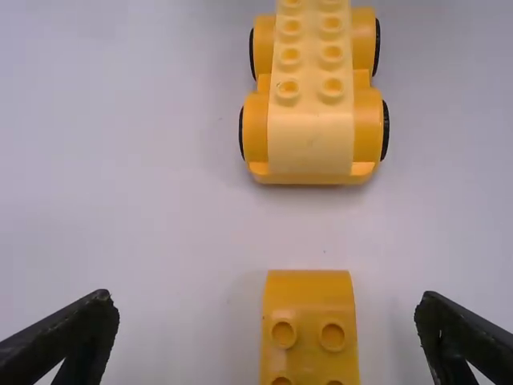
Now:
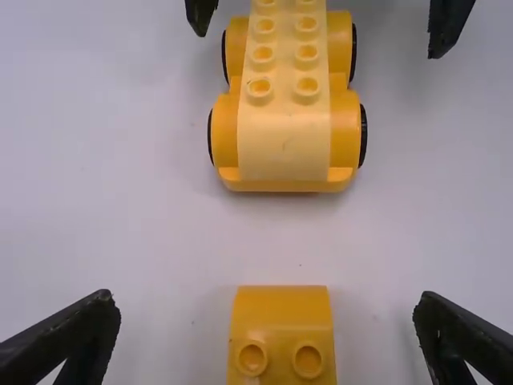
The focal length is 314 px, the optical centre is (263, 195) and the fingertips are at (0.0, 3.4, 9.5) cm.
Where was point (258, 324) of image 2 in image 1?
[288, 304]
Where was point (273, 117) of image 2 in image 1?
[301, 117]
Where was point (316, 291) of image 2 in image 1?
[339, 275]
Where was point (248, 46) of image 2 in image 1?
[275, 47]
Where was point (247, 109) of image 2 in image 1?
[276, 109]
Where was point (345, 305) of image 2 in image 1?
[366, 289]
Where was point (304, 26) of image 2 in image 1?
[329, 26]
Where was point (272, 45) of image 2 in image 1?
[299, 46]
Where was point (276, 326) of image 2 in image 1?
[304, 306]
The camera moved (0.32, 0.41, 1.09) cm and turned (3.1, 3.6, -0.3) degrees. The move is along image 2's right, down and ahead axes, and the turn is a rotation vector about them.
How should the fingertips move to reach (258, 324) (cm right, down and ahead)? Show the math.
Same point in image 1: (288, 304)
Lens distortion: small
Without the rotation = (288, 304) rotated by (-3.1, -3.6, 0.3) degrees = (268, 323)
Disparity in x = 268 − 258 = 10 px
Pixels from centre = 268 − 263 = 5 px
Depth = (focal length × move right − pixels from centre × move ahead) ÷ disparity = (314 × 0.32 − 5 × 1.09) ÷ 10 = (100.48 − 5.45) ÷ 10 = 95.03 ÷ 10 = 9.5 cm
Right of the camera = (x − centre x) × depth ÷ focal length = (258 − 263) × 9.5 ÷ 314 = -0.2 cm
Down from the camera = (y − centre y) × depth ÷ focal length = (324 − 195) × 9.5 ÷ 314 = 3.9 cm
From the fingertips = (right, down, depth) − fingertips = (-0.2, 3.9, 9.5) − (0.0, 3.4, 9.5) = (-0.2, 0.5, 0.0) cm
Is that point where the fingertips would close? yes
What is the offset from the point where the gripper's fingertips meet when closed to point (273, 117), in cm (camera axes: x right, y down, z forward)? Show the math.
Same point in image 1: (301, 117)
Lens distortion: small
Without the rotation = (301, 117) rotated by (-3.1, -3.6, 0.3) degrees = (281, 135)
Disparity in y = 135 − 117 = 18 px
Pixels from centre = 135 − 195 = -60 px
Depth = (focal length × move down − pixels from centre × move ahead) ÷ disparity = (314 × 0.41 − (-60) × 1.09) ÷ 18 = (128.74 − (-65.4)) ÷ 18 = 194.14 ÷ 18 = 10.8 cm
Right of the camera = (x − centre x) × depth ÷ focal length = (273 − 263) × 10.8 ÷ 314 = 0.3 cm
Down from the camera = (y − centre y) × depth ÷ focal length = (117 − 195) × 10.8 ÷ 314 = -2.7 cm
From the fingertips = (right, down, depth) − fingertips = (0.3, -2.7, 10.8) − (0.0, 3.4, 9.5) = (0.3, -6.1, 1.3) cm
Is that point where the fingertips would close? no
